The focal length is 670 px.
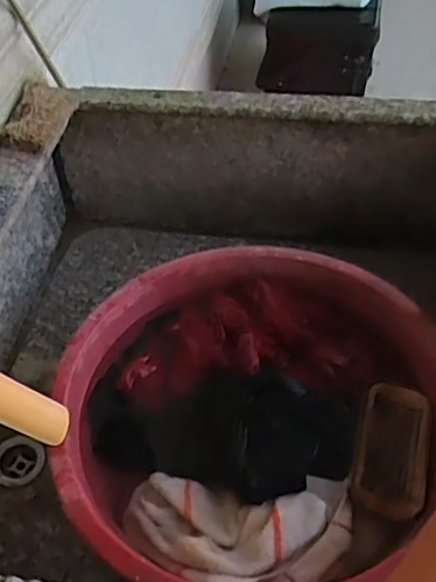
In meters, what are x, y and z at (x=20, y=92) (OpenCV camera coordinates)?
(-0.229, -0.229, 0.757)

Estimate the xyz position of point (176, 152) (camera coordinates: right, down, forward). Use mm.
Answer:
(-52, -172, 832)

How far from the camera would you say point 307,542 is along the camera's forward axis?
570 mm

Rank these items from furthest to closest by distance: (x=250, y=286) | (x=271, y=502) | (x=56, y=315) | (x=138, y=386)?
(x=56, y=315)
(x=250, y=286)
(x=138, y=386)
(x=271, y=502)

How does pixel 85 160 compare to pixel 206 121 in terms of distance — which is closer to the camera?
pixel 206 121

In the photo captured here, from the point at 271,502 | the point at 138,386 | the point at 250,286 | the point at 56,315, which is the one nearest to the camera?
the point at 271,502

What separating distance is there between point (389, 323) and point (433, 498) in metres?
0.171

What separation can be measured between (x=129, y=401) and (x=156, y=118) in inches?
13.47

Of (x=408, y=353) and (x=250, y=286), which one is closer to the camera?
(x=408, y=353)

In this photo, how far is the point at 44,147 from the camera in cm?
71.8

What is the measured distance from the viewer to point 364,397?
0.658 meters

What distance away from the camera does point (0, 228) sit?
0.655 meters

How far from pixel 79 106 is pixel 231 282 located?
0.908 feet

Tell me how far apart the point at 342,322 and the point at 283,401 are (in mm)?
110

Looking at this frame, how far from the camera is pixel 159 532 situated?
587 mm

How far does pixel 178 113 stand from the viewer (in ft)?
2.572

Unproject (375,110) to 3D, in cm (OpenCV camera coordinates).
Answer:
(17.3, -20.0, 76.1)

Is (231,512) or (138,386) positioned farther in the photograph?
(138,386)

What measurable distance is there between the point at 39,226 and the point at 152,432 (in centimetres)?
33.7

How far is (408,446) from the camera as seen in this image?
0.632 m

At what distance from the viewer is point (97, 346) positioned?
0.676 metres

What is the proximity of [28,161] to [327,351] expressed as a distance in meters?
0.374

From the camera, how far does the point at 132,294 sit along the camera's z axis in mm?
713
